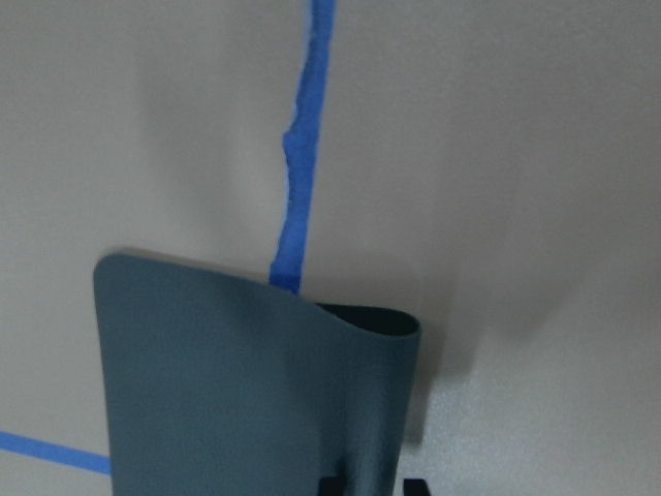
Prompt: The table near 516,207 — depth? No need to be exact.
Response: 0.13 meters.

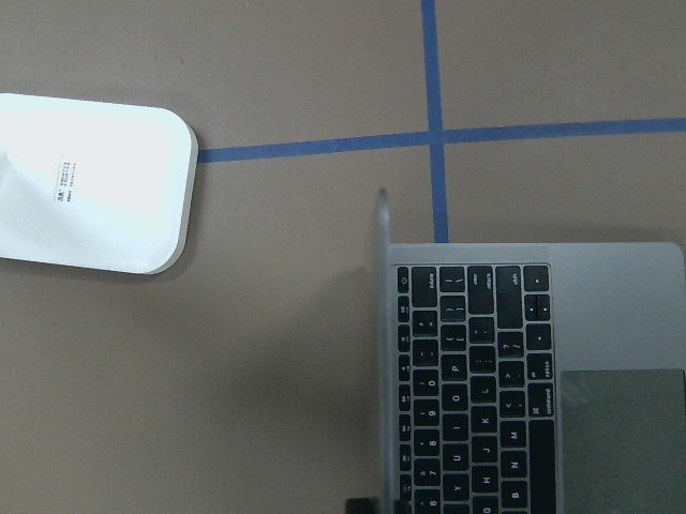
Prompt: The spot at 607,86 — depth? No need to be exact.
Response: 0.35 meters.

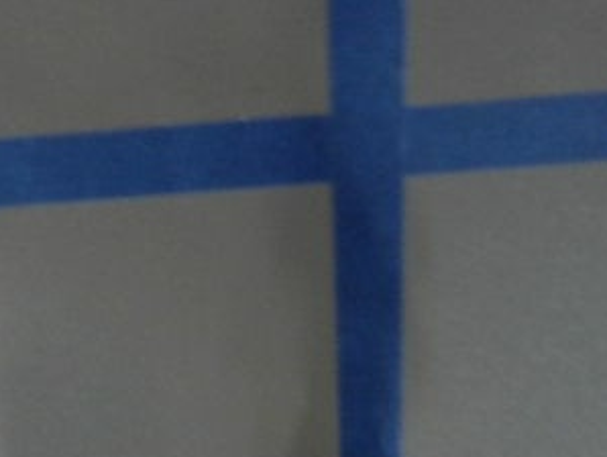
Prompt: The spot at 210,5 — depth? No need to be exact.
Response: 0.13 meters.

